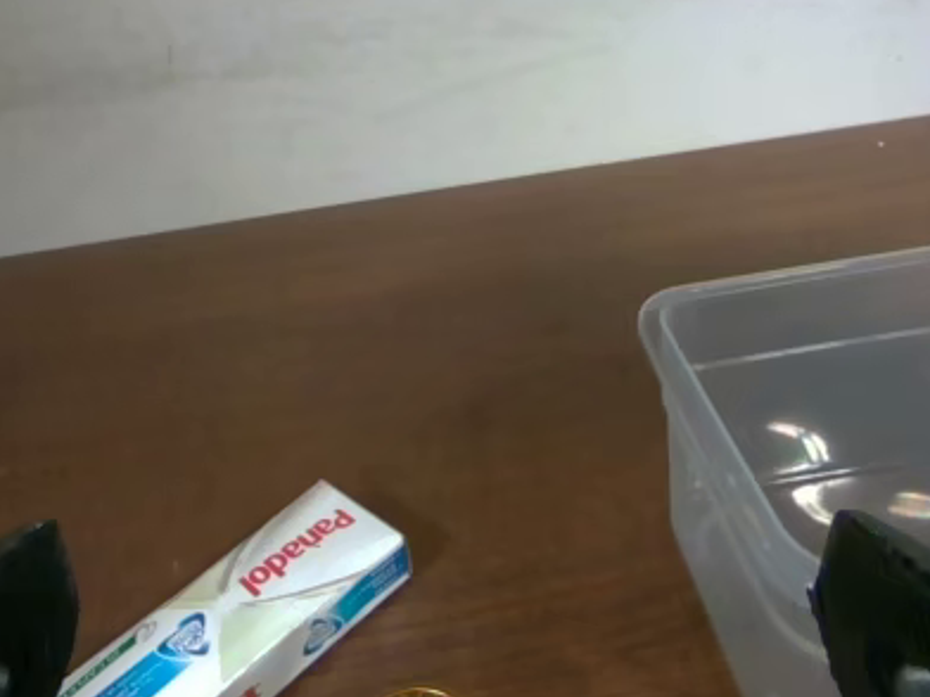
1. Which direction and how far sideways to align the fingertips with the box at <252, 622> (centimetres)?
6.7cm to the left.
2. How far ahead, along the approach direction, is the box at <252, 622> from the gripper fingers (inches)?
4.3in.
